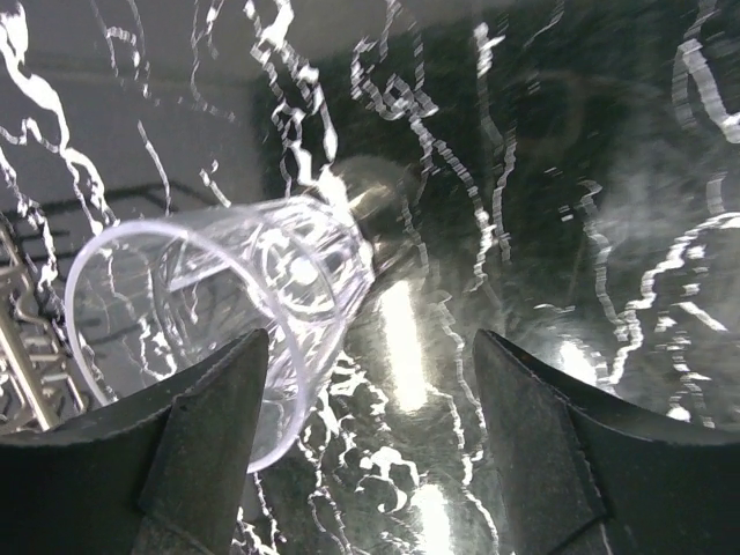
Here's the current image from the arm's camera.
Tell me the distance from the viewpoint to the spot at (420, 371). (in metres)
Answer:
0.214 m
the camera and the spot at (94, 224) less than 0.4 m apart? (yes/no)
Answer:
yes
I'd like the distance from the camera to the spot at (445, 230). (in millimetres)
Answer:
187 mm
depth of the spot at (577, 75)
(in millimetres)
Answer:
155 mm
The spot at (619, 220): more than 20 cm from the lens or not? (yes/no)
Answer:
no
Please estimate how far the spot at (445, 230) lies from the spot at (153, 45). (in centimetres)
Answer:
15.2 cm
